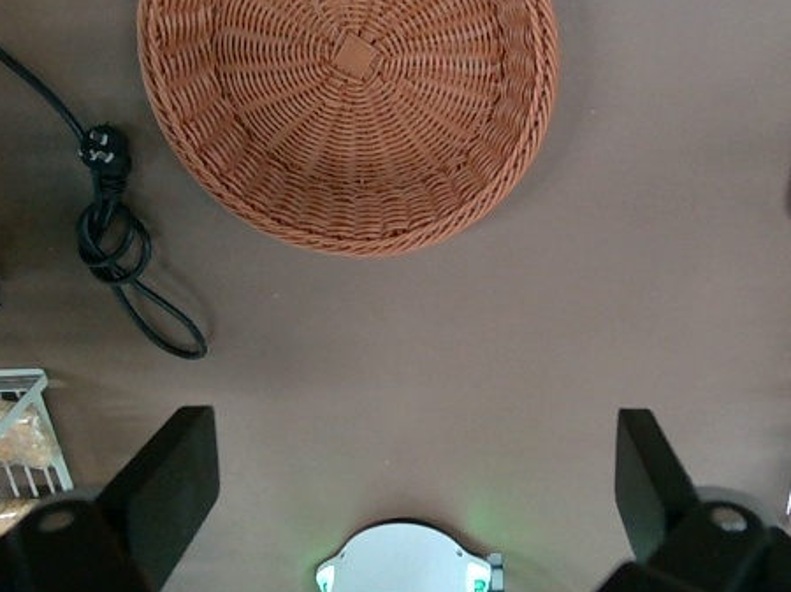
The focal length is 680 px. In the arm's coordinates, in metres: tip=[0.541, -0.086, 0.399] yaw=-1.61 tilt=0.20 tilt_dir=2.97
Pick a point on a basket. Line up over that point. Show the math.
Basket: pixel (348, 32)
Spot straight below the gripper: (466, 90)
Offset right in the picture ≈ -0.086 m
Offset up in the picture ≈ 0.045 m
Picture right, in the arm's axes = (cos(yaw), sin(yaw)) = (cos(-1.61), sin(-1.61)) = (-0.039, -0.999)
Picture up, in the arm's axes = (-sin(yaw), cos(yaw)) = (0.999, -0.039)
Move = offset right × picture right + offset up × picture up = -0.086 × (-0.039, -0.999) + 0.045 × (0.999, -0.039) = (0.048, 0.084) m
Target = tip + move = (0.541, -0.086) + (0.048, 0.084) = (0.589, -0.002) m
Length of the move = √(0.048² + 0.084²) = 0.097 m
Already lined up (within 0.02 m)? 0.097 ≥ 0.02, so no
